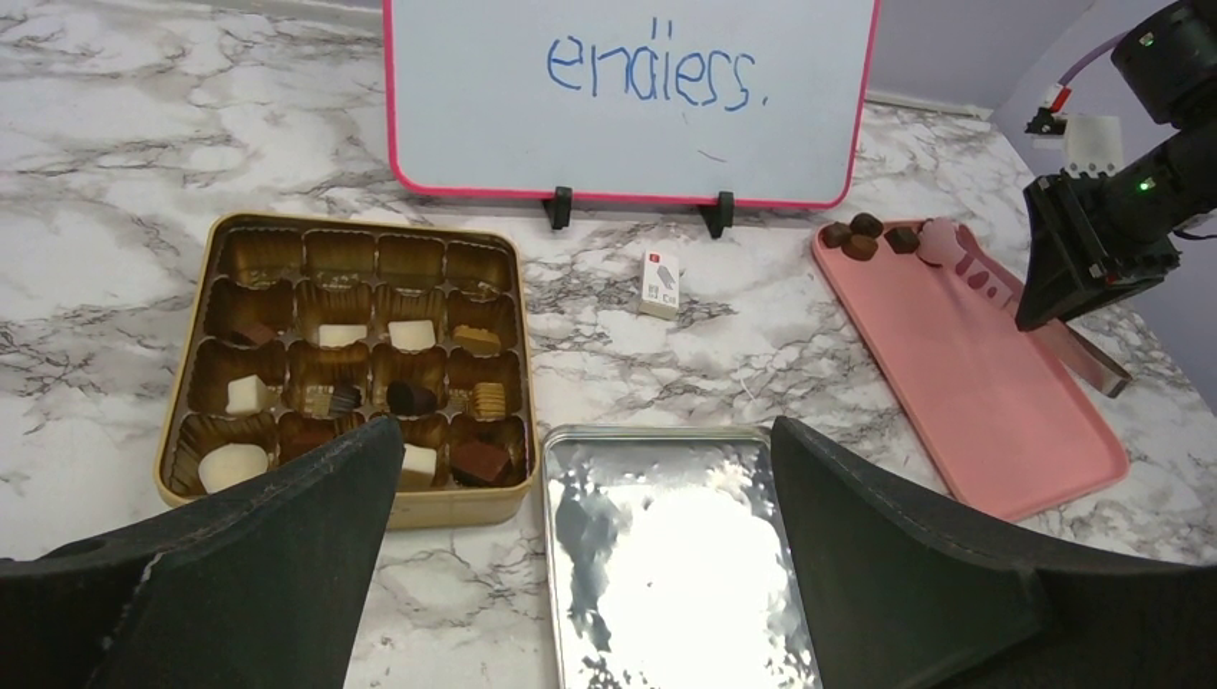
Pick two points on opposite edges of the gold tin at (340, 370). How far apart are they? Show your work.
Real size ≈ 18.2 cm
Edges: (183, 355), (531, 389)
Size in the image = √((531 - 183)² + (389 - 355)²) = 350 px
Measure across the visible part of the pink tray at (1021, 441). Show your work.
Real size ≈ 28.8 cm
Edges: (884, 240), (1059, 503)
Size in the image = √((1059 - 884)² + (503 - 240)²) = 316 px
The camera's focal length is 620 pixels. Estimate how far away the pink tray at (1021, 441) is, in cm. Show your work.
Distance = focal length · real size / size in the image = 620 · 28.8 / 316 = 56.5 cm
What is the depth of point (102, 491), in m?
0.320
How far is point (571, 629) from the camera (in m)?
0.352
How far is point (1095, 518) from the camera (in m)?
0.527
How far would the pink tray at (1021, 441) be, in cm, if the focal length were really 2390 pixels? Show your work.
Distance = focal length · real size / size in the image = 2390 · 28.8 / 316 = 217.8 cm
